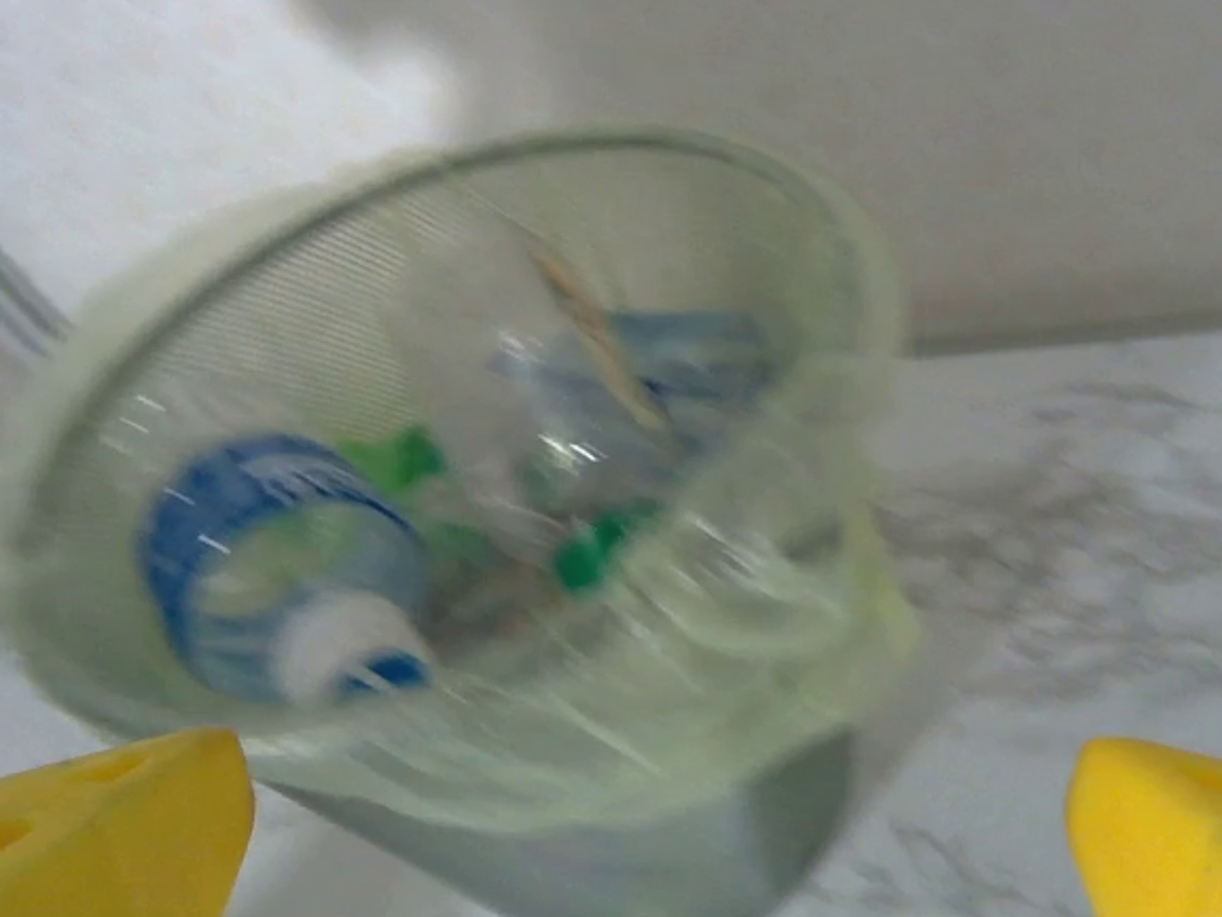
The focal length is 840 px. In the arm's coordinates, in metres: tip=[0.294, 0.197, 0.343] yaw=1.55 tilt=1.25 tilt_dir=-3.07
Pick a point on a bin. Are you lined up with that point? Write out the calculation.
Bin: at (676, 746)
Going straight down, the gripper lands: below the image
Offset right in the image ≈ -0.022 m
Offset up in the image ≈ 0.055 m
Image right, in the arm's axes = (cos(yaw), sin(yaw)) = (cos(1.55), sin(1.55)) = (0.021, 1.000)
Image up, in the arm's axes = (-sin(yaw), cos(yaw)) = (-1.000, 0.021)
Move = offset right × image right + offset up × image up = -0.022 × (0.021, 1.000) + 0.055 × (-1.000, 0.021) = (-0.055, -0.021) m
Goal = tip + move = (0.294, 0.197) + (-0.055, -0.021) = (0.239, 0.176) m
Length of the move = √((-0.055)² + (-0.021)²) = 0.059 m
Lined up (within 0.02 m)? 0.059 ≥ 0.02, so no
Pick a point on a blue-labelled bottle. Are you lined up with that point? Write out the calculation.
Blue-labelled bottle: at (274, 558)
Going straight down, the gripper lands: below the image
Offset right in the image ≈ -0.107 m
Offset up in the image ≈ 0.084 m
Image right, in the arm's axes = (cos(yaw), sin(yaw)) = (cos(1.55), sin(1.55)) = (0.021, 1.000)
Image up, in the arm's axes = (-sin(yaw), cos(yaw)) = (-1.000, 0.021)
Move = offset right × image right + offset up × image up = -0.107 × (0.021, 1.000) + 0.084 × (-1.000, 0.021) = (-0.086, -0.105) m
Goal = tip + move = (0.294, 0.197) + (-0.086, -0.105) = (0.208, 0.092) m
Length of the move = √((-0.086)² + (-0.105)²) = 0.136 m
Lined up (within 0.02 m)? 0.136 ≥ 0.02, so no
